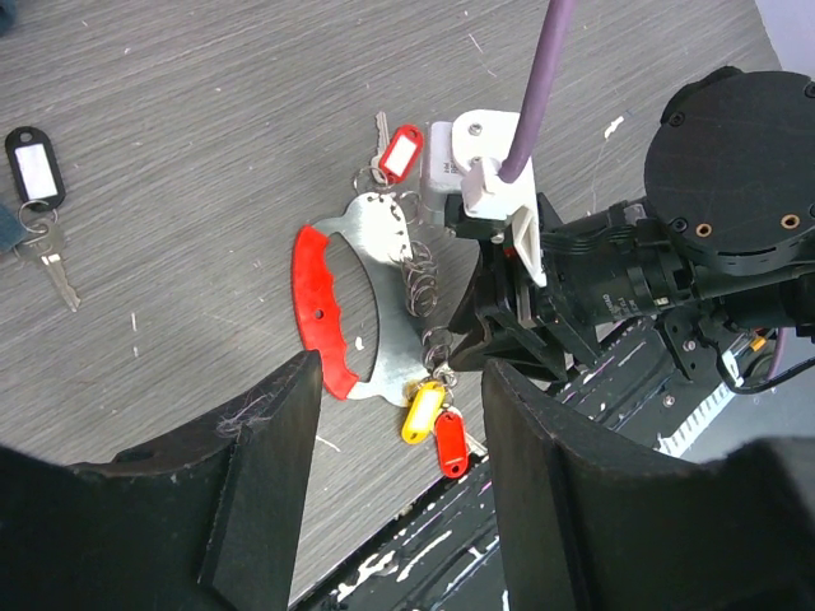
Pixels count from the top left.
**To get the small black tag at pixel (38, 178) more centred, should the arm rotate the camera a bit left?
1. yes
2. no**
1.

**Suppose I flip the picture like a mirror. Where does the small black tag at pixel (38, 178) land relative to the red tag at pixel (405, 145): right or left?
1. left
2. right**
2.

